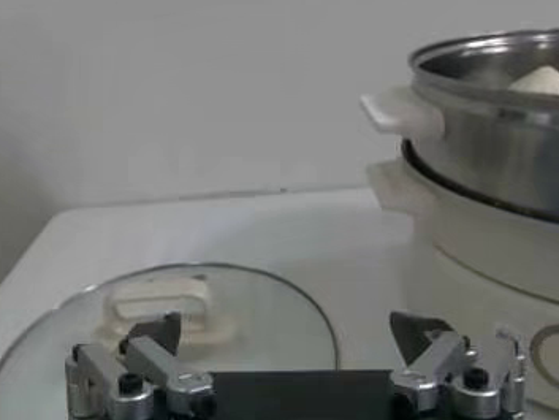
Locate the cover with one point.
(x=163, y=289)

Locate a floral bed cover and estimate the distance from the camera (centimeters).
Not visible

